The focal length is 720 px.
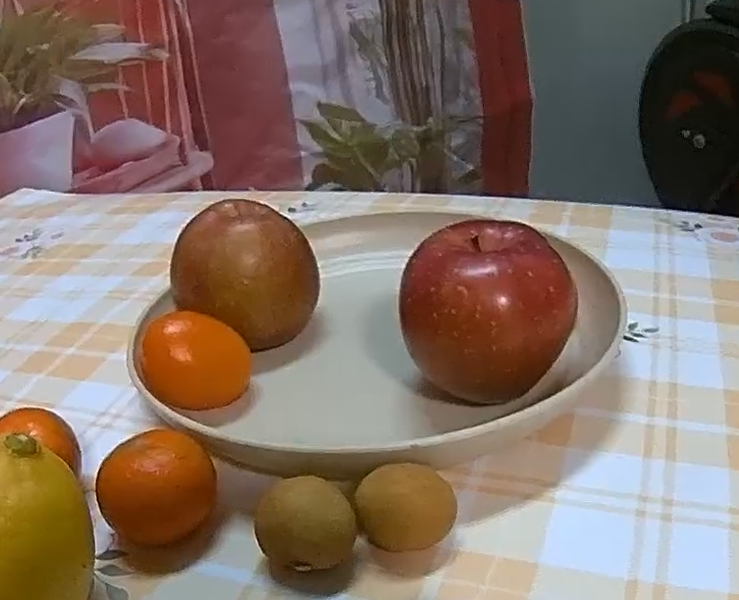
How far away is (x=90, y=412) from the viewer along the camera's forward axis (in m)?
0.289

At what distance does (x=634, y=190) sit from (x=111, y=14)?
1228 mm

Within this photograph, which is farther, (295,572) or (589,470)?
(589,470)

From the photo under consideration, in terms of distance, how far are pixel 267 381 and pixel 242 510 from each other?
7.0 centimetres

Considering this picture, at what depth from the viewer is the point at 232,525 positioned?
0.221m

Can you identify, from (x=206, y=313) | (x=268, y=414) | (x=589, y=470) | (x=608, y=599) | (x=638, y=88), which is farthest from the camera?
(x=638, y=88)

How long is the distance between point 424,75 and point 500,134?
16.2 cm

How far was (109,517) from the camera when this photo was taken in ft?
0.674

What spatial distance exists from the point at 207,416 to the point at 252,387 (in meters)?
0.023

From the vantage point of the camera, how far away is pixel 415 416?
0.257 meters

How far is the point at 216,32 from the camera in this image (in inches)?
30.76

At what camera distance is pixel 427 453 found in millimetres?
208

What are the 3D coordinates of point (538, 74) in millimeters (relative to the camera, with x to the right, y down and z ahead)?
(352, -481, 1457)

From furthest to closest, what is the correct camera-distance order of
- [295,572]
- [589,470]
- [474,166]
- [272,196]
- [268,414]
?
[474,166] → [272,196] → [268,414] → [589,470] → [295,572]

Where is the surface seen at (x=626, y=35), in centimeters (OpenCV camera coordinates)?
(55.2, -58.9, 144.7)

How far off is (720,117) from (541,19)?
411mm

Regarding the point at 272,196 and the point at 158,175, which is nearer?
the point at 272,196

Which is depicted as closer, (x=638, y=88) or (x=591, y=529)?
(x=591, y=529)

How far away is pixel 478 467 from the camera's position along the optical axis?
23.4cm

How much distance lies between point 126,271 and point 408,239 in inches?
6.85

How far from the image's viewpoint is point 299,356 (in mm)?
301

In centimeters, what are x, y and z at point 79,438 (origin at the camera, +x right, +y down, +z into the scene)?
(-11.6, 5.3, 27.4)

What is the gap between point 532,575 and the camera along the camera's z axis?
19.0cm
